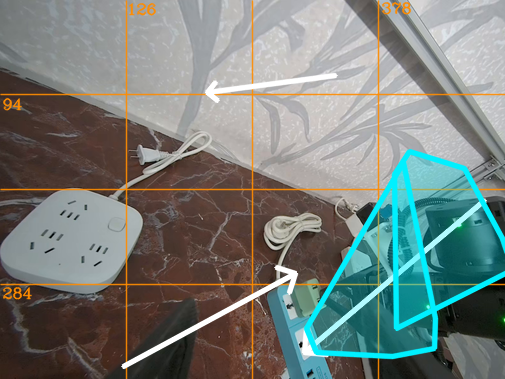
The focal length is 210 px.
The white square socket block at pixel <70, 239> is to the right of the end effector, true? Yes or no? no
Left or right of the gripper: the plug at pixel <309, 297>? right
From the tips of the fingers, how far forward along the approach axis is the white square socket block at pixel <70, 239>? Still 12.1 centimetres.
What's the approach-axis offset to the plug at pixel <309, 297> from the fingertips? Approx. 15.4 centimetres.
